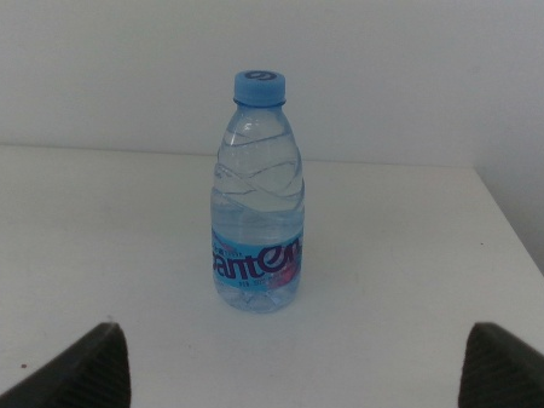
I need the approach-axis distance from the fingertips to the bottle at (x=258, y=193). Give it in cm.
22.7 cm.
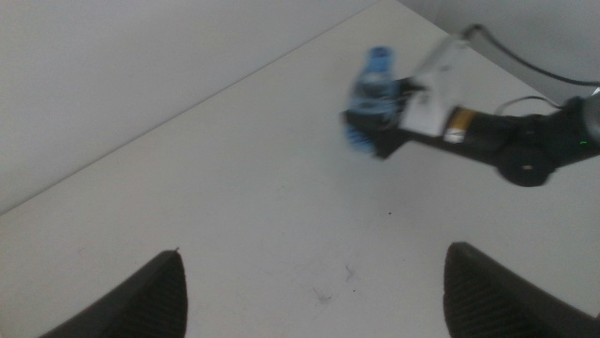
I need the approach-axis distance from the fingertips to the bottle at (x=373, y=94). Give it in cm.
39.0 cm.
